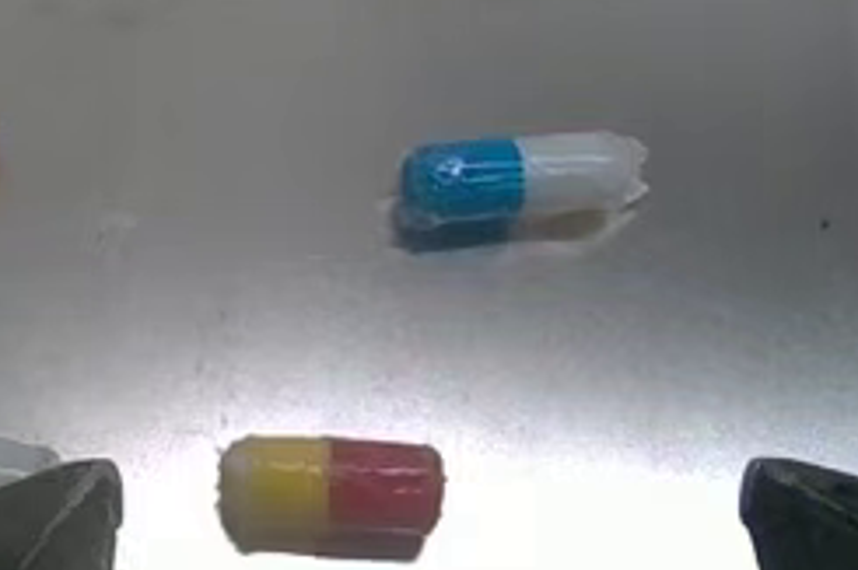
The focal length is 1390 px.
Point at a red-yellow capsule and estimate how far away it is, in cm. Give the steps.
Location: (334, 491)
Edge pixels: (218, 491), (439, 491)
Size in pixels = 439 - 218 = 221 px
True size ≈ 1.8 cm
Distance = focal length * true size / size in pixels = 1390 * 1.8 / 221 = 11.3 cm
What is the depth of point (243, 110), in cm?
13.2
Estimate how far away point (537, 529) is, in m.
0.114
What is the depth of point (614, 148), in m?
0.129
